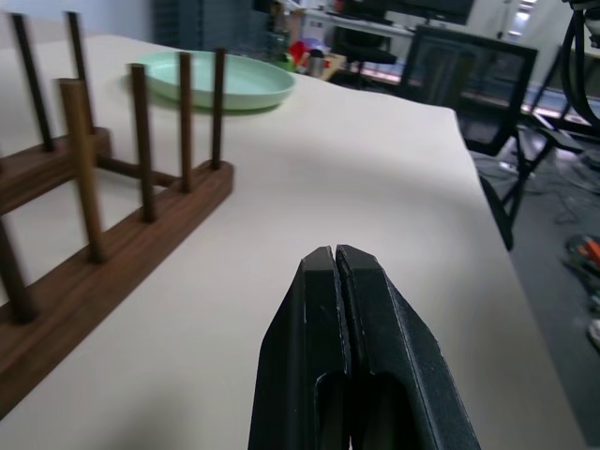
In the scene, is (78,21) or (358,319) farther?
(78,21)

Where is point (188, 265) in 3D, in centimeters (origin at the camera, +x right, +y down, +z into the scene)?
(-5.8, 2.0, 19.7)

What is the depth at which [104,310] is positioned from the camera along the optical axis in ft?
0.521

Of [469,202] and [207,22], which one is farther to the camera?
[207,22]

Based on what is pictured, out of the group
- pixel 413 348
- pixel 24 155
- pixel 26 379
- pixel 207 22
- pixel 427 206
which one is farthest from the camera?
pixel 207 22

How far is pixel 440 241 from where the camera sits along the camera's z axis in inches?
10.40

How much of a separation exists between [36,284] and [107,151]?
0.514ft

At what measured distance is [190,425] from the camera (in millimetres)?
128

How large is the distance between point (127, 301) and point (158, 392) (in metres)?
0.052

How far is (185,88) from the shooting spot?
0.634 feet

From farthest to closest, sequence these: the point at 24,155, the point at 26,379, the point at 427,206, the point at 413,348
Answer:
the point at 427,206
the point at 24,155
the point at 26,379
the point at 413,348

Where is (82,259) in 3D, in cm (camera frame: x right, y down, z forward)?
(-9.5, 1.4, 16.3)

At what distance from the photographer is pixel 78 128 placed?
0.129 m

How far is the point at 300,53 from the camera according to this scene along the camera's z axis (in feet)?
4.328

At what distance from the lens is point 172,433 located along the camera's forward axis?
124 mm

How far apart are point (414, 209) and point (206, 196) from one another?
165 mm

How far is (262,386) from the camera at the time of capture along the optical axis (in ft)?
0.199

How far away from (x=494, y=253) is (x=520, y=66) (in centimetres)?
120.2

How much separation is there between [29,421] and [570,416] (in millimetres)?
214

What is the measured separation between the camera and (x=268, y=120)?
0.409 metres

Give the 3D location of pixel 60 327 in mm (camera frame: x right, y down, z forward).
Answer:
(-88, 37, 136)

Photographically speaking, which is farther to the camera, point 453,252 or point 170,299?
point 453,252

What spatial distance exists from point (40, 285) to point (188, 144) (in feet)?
0.336
